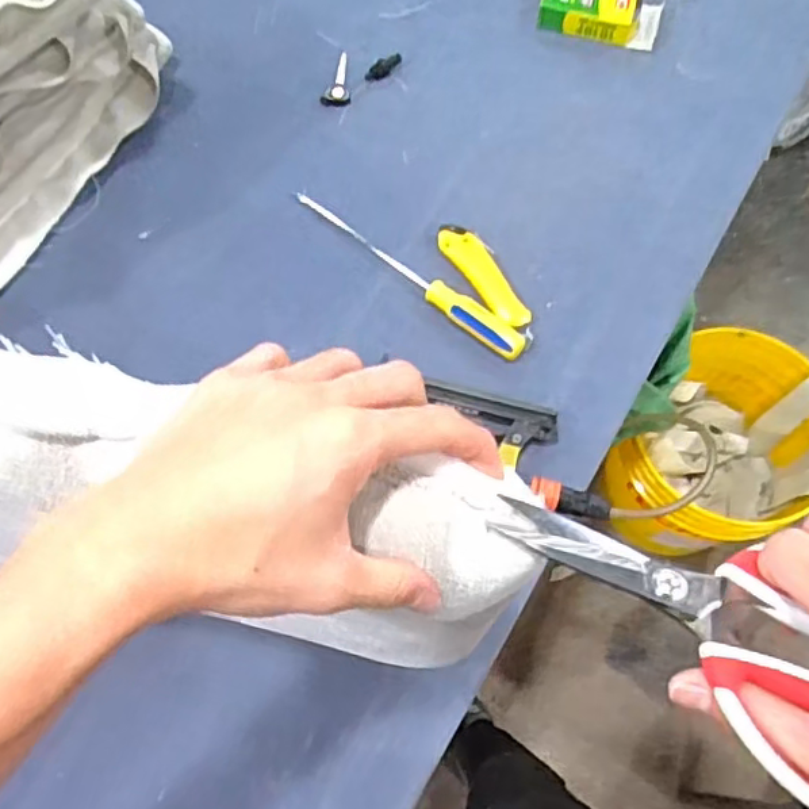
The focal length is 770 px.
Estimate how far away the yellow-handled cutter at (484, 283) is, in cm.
80.4
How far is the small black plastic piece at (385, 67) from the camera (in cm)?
91.8
